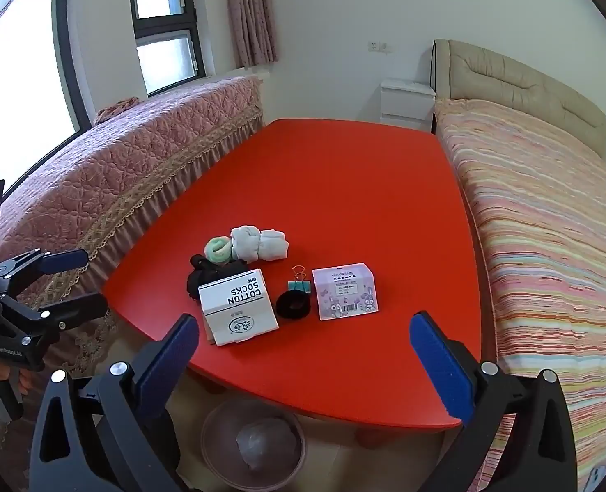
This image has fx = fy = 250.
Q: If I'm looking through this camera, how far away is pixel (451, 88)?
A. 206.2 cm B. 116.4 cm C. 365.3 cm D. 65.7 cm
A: B
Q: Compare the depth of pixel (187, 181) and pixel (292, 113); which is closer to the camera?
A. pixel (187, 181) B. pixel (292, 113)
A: A
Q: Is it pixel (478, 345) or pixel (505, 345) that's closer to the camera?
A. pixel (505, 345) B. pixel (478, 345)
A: B
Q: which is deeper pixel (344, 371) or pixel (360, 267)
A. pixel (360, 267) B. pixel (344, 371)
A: A
